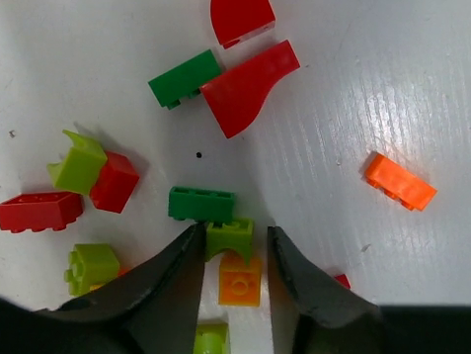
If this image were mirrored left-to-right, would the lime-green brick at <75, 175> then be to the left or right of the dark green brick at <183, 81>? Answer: right
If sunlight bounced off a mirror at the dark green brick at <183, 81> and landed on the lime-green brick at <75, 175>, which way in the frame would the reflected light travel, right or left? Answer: left
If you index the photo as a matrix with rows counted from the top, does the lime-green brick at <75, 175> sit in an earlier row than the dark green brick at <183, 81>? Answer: no
